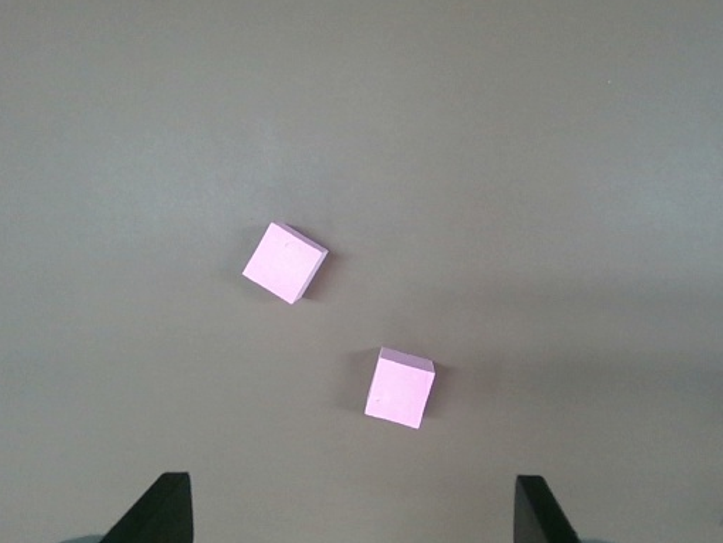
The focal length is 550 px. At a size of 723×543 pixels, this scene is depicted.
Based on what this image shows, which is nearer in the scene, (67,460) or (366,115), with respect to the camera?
(366,115)

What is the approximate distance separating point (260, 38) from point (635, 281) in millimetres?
495

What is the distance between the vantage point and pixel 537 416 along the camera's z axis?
0.620 metres

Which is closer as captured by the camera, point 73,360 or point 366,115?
point 366,115

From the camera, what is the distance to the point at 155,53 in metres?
0.624

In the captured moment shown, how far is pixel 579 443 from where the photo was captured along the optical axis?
2.029 ft

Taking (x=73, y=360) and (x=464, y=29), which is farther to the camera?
(x=73, y=360)

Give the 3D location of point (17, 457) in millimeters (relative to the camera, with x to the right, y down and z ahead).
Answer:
(-414, 224, 667)

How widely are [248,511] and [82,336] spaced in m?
0.284

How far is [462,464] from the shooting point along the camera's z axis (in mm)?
630

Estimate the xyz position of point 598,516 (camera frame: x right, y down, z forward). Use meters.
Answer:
(0.282, 0.291, 0.622)

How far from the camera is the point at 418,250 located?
0.617 meters

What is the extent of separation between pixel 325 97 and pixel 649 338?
0.454 m

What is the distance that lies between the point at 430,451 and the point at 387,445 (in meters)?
0.050

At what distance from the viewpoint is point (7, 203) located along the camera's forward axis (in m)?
0.647

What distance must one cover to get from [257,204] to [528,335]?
34.0 centimetres

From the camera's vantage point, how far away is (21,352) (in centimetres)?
65.7

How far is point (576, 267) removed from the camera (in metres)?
0.606

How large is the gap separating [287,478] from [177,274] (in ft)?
0.890

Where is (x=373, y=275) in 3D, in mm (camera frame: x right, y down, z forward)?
(14, 5, 623)

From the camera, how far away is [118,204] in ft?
2.092
